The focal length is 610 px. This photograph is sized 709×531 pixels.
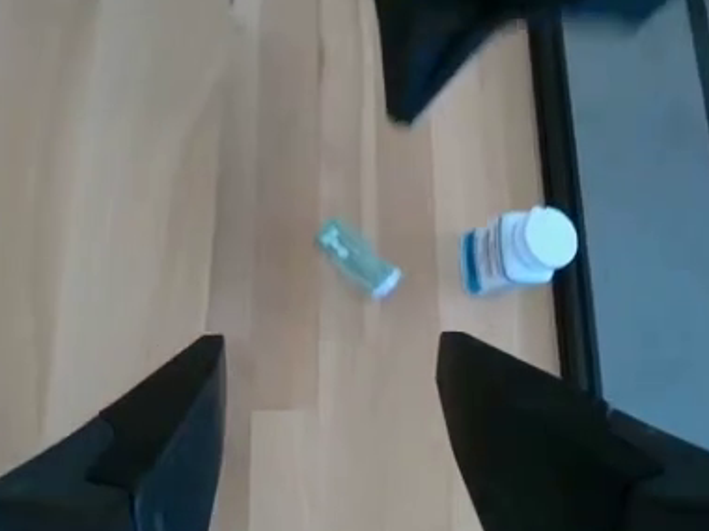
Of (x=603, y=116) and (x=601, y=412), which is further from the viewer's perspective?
(x=603, y=116)

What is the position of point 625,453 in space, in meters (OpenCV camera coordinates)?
(0.029, 0.020, 0.069)

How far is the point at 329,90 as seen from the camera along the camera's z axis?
18.69 inches

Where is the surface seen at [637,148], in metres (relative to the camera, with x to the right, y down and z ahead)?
(0.759, -0.320, 1.750)

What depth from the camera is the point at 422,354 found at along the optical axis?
1.487ft

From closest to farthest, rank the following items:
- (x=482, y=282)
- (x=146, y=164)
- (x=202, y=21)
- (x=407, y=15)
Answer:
(x=407, y=15) < (x=146, y=164) < (x=202, y=21) < (x=482, y=282)

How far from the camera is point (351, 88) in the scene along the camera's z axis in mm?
482

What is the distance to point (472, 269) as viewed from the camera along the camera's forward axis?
0.461 m

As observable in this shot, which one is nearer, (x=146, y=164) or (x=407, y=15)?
(x=407, y=15)

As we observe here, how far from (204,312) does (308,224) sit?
0.385 feet

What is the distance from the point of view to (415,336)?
1.492ft

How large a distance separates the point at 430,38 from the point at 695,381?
1.644m

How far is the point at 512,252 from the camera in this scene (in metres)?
0.420

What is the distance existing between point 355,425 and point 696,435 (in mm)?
1472

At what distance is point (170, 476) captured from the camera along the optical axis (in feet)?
0.221

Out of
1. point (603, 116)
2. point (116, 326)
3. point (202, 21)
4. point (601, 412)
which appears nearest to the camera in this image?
point (601, 412)

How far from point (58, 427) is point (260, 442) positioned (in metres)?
0.132

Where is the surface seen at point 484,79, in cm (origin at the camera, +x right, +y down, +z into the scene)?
(10.7, -15.7, 52.7)

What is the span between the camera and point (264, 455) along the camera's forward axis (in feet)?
1.308

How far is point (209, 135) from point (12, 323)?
0.166 meters

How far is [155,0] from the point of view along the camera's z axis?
393mm

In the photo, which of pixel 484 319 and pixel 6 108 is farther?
pixel 484 319

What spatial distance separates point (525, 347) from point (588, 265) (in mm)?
83
